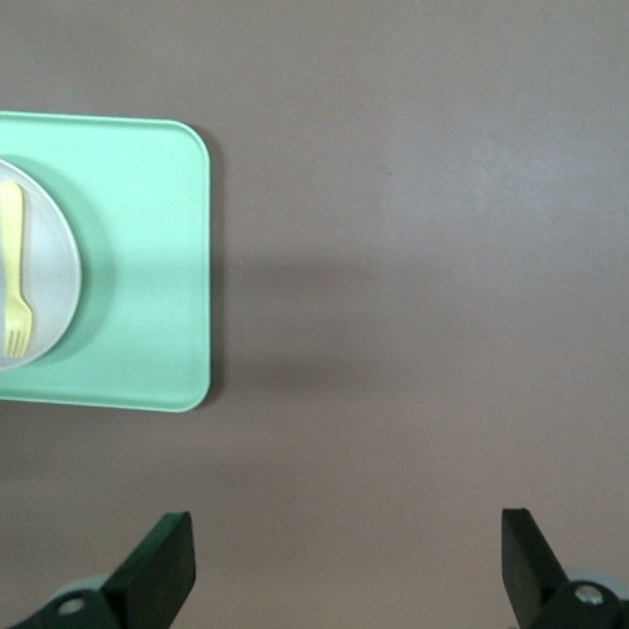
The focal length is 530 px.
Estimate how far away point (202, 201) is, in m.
0.47
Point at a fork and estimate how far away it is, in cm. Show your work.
Location: (10, 197)
Edge pixels: (13, 182), (19, 356)
Apparent size = sqrt((19 - 13)^2 + (356 - 182)^2) = 174 px
Real size ≈ 16.1 cm
Depth = focal length * real size / apparent size = 530 * 16.1 / 174 = 49.0 cm
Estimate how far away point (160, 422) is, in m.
0.52
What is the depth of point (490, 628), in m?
0.55
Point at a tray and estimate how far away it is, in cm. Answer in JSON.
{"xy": [128, 182], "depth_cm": 46.9}
